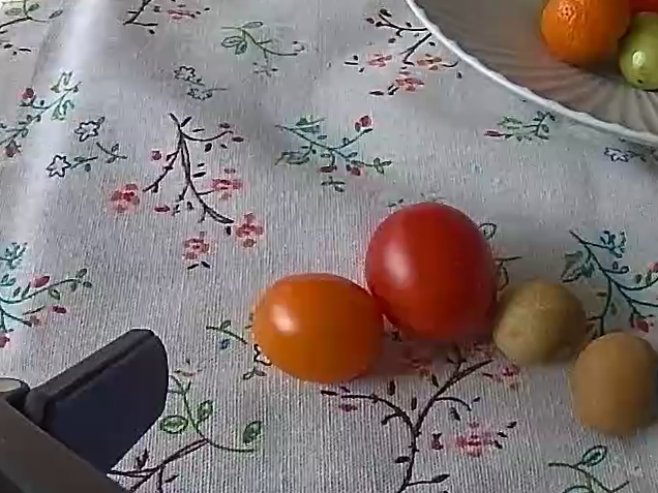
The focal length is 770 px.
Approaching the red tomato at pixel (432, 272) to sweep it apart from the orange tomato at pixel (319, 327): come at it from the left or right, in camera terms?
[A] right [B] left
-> B
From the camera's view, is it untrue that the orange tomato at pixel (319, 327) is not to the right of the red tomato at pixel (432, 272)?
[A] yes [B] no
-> B
